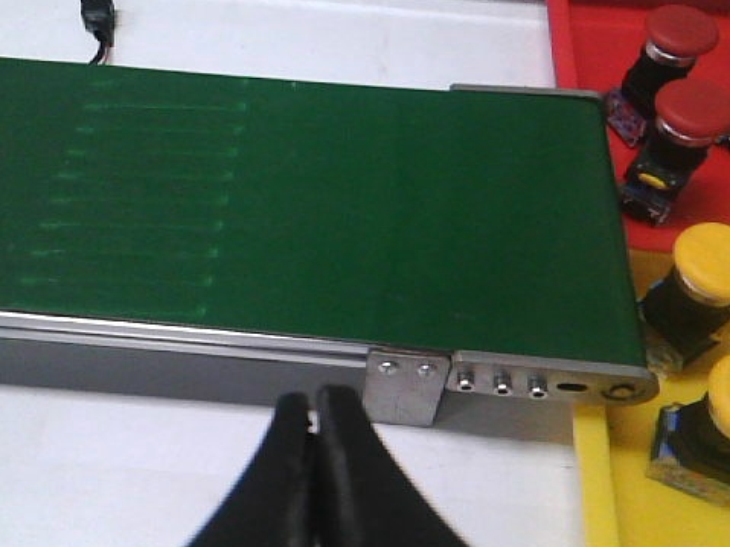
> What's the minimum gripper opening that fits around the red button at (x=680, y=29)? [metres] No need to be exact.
~0.04 m
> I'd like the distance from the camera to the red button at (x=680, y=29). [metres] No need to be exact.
~0.40 m
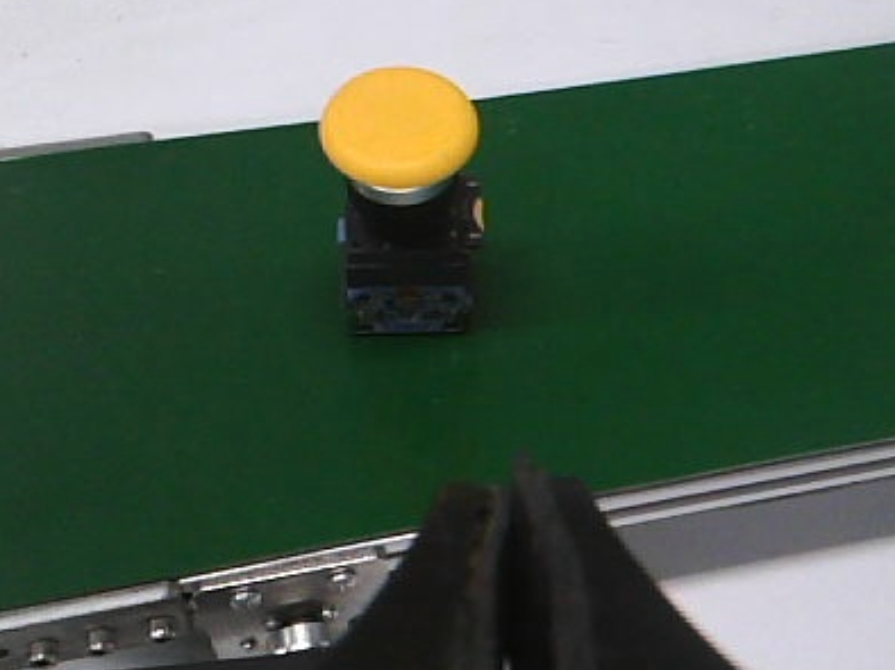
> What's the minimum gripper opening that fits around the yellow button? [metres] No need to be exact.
~0.04 m
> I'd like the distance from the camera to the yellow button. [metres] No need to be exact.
~0.26 m
